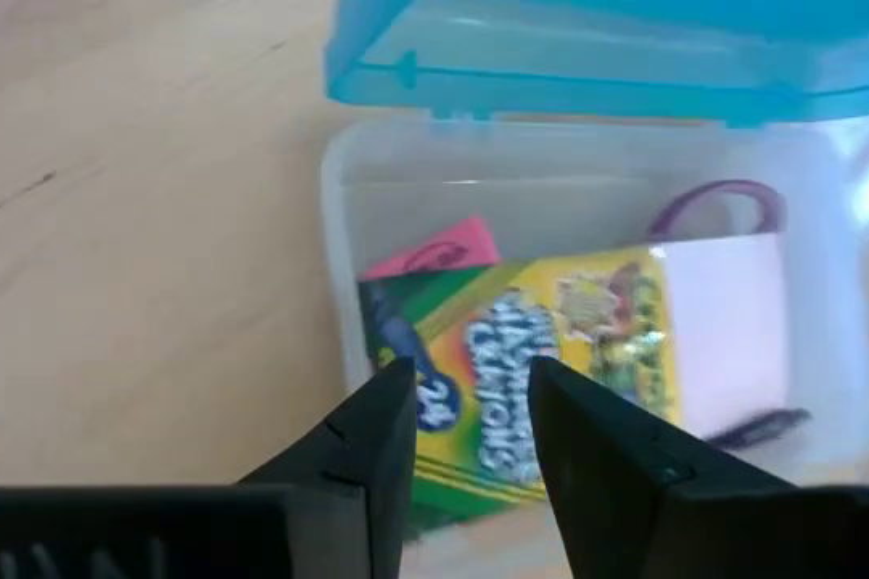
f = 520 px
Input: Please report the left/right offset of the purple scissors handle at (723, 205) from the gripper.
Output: right by 0.126 m
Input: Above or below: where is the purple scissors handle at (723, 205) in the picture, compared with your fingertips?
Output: above
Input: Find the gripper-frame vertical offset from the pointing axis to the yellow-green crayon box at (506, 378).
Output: down by 0.022 m
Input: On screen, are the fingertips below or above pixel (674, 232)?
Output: below
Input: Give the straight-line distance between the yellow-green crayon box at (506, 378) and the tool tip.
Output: roughly 0.050 m
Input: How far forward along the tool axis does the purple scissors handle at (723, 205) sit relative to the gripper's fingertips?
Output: roughly 0.138 m
